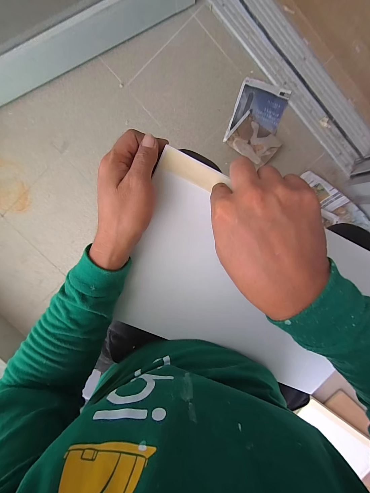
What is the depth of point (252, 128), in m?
0.701
